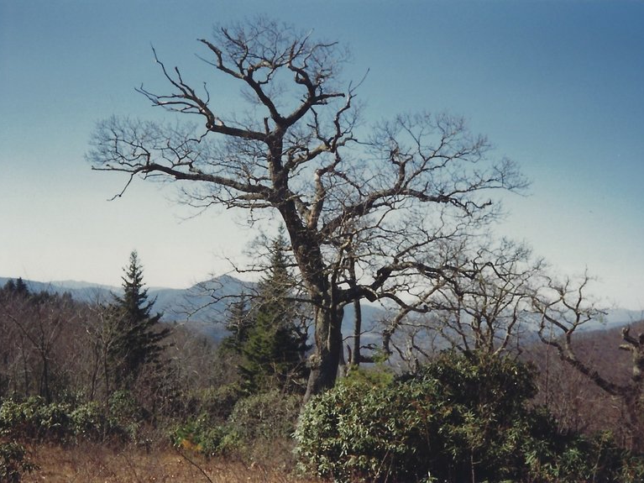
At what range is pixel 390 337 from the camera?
11.3m

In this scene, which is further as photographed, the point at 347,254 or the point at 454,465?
the point at 347,254

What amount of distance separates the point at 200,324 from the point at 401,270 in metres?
3.67

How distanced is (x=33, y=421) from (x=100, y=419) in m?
1.20

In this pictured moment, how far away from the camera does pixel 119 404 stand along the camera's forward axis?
39.5 feet

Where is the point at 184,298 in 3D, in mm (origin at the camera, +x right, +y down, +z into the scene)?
(-2461, 1021, 9561)

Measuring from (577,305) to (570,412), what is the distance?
6409 millimetres

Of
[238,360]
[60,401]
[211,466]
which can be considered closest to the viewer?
[211,466]

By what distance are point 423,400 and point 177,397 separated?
9761 mm

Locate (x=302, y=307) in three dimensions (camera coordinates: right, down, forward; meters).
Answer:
(-0.36, 1.22, 10.00)

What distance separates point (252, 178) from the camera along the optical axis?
962 cm

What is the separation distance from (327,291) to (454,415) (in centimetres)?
380

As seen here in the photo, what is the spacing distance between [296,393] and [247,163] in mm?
6852

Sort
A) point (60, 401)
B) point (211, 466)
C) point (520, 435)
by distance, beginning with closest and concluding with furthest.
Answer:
1. point (520, 435)
2. point (211, 466)
3. point (60, 401)

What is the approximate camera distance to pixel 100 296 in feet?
61.4

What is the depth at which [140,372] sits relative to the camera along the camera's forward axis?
60.6 ft

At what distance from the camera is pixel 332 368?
382 inches

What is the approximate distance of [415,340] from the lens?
572 inches

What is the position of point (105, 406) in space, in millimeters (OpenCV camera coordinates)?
(-4430, 3366, 10930)

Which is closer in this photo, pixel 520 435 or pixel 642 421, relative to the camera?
pixel 520 435

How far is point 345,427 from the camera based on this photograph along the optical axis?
6307mm

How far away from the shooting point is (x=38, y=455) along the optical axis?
332 inches

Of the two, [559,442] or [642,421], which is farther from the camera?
[642,421]
